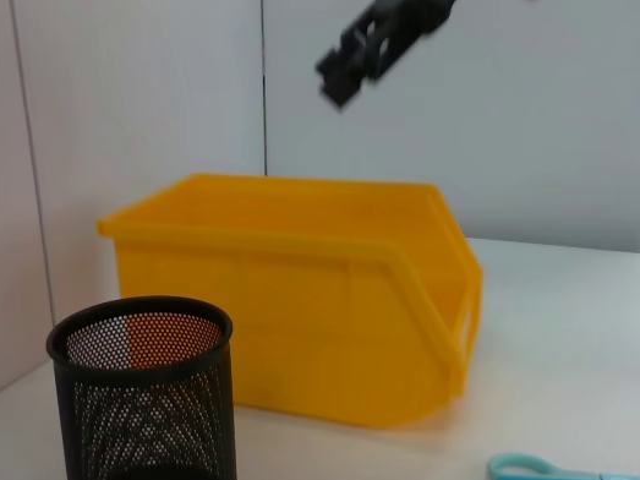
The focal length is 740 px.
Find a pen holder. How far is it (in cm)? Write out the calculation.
Position in the image: (145, 418)
Opposite edges: (62, 426), (233, 420)
Size in pixels = √((233 - 62)² + (426 - 420)²) = 171 px
True size ≈ 7.6 cm
Distance from the camera = focal length · true size / size in pixels = 740 · 7.6 / 171 = 32.9 cm
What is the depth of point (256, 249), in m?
0.416
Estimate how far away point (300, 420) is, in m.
0.453
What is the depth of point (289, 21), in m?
0.823
